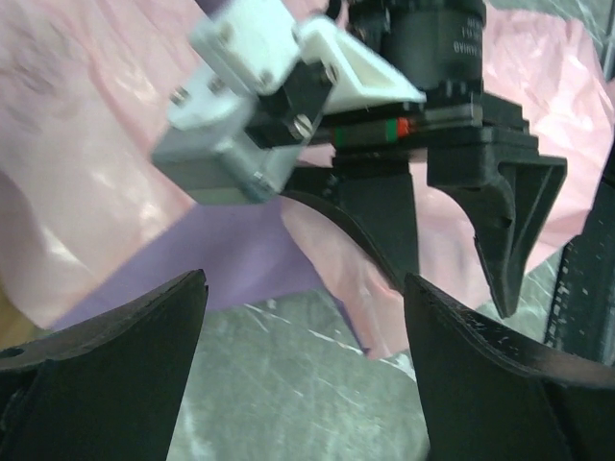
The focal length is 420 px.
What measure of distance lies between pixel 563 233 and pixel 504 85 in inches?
6.51

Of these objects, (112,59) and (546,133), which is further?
(546,133)

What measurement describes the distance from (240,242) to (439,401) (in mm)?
254

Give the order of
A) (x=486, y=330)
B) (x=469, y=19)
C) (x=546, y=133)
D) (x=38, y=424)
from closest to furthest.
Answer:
(x=38, y=424), (x=486, y=330), (x=469, y=19), (x=546, y=133)

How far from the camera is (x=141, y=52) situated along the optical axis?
13.44 inches

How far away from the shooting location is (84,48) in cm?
32.5

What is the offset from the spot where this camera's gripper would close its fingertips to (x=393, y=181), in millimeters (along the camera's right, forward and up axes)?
(48, 71, 45)

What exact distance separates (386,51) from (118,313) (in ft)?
0.431

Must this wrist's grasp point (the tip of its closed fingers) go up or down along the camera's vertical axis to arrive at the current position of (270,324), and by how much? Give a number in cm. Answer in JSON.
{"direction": "down", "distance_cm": 5.9}

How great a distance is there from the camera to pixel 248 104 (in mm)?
103

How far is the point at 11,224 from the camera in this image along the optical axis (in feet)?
0.965

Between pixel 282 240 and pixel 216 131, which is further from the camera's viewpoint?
pixel 282 240

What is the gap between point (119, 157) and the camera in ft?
1.041

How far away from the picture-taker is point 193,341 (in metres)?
0.140

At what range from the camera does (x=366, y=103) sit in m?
0.132

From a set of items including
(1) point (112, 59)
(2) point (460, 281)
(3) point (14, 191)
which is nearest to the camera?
(2) point (460, 281)

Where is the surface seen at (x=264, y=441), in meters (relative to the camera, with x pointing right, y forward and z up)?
(-0.033, 0.321, -0.164)

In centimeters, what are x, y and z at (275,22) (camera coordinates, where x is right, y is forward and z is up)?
(-0.8, 9.8, 4.9)

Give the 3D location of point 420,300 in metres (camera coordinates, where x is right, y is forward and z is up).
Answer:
(0.034, 0.122, -0.021)

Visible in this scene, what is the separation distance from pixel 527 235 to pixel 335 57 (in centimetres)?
13.7

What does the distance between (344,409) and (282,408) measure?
5.2 centimetres

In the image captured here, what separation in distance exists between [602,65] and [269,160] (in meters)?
0.560

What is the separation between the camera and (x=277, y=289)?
13.65 inches

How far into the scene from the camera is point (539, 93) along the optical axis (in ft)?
1.386

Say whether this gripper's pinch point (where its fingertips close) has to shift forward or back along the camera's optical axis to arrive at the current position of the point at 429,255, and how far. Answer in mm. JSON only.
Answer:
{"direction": "forward", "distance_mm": 119}

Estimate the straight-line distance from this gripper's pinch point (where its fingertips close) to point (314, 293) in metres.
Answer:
0.209

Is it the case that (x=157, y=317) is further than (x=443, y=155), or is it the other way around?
(x=443, y=155)
